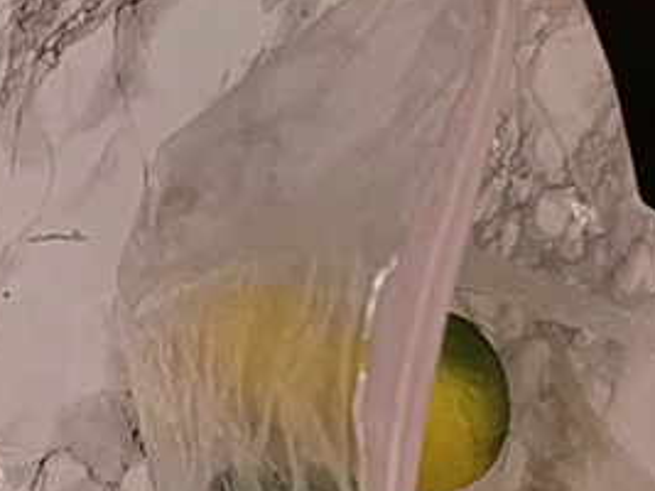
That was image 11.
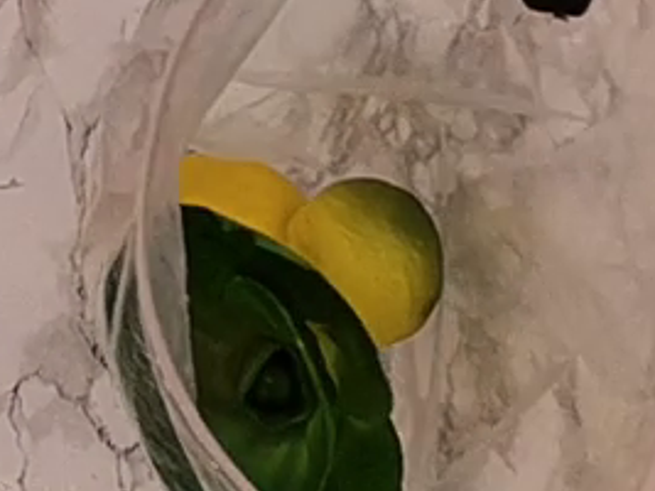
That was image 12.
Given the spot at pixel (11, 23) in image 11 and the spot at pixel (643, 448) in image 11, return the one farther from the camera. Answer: Looks like the spot at pixel (643, 448) in image 11.
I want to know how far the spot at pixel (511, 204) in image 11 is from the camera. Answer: 18.4in, roughly.
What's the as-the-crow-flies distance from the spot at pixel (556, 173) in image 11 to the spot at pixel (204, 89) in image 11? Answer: The distance is about 8.2in.
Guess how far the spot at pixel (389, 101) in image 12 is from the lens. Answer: 20.0in, roughly.
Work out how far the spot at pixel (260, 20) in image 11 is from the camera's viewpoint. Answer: Close to 17.3in.
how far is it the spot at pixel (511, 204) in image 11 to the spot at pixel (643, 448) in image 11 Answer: Straight line: 6.4in.
